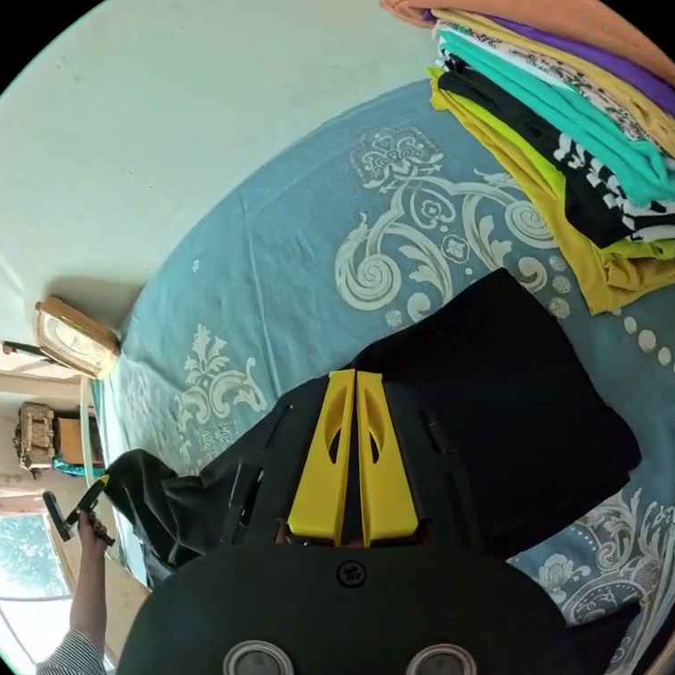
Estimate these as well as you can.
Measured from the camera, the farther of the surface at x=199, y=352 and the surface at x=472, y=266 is the surface at x=199, y=352.
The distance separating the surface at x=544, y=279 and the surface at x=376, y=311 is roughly 16.7 cm.
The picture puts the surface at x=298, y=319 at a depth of 31.0 cm.
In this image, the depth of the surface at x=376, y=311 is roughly 25.8 cm.
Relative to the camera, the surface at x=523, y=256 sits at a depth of 19.4 cm.
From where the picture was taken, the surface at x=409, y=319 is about 23.8 cm away.
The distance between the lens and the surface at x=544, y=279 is 18.0 cm.
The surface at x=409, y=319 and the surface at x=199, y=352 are 37.0 cm apart.
